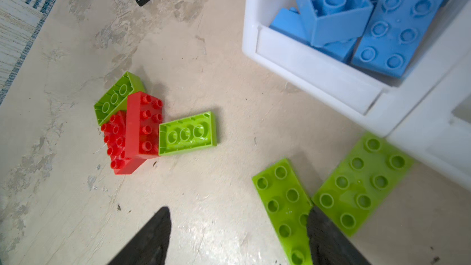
Input: If the gripper ignored the item closer to the image's top edge, which of the green lego at (286,201) or the red studded lego at (143,116) would it pick?
A) the red studded lego
B) the green lego
Output: B)
Input: If I poke the red studded lego at (143,116) on its left side, will it slide toward the centre of the photo?
A) yes
B) no
Output: A)
Input: A crop window is centered on the green lego at (286,201). To re-center it on the red studded lego at (143,116), which way should it slide, left or right?
A) right
B) left
Output: B)
